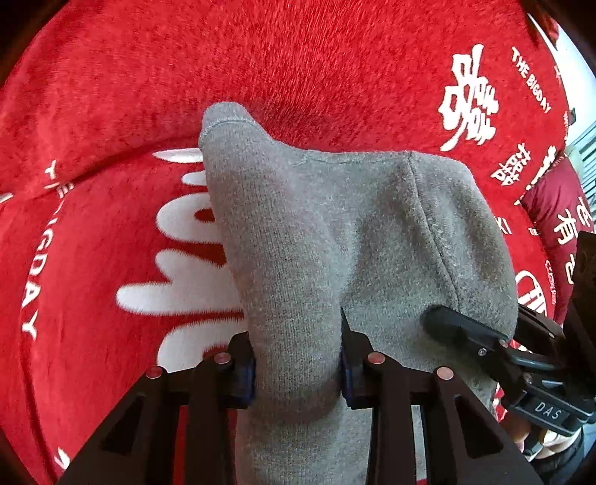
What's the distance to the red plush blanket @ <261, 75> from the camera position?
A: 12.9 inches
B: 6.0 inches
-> B
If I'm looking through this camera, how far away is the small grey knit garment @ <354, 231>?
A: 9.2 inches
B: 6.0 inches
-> B
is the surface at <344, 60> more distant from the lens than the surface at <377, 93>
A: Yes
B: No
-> B
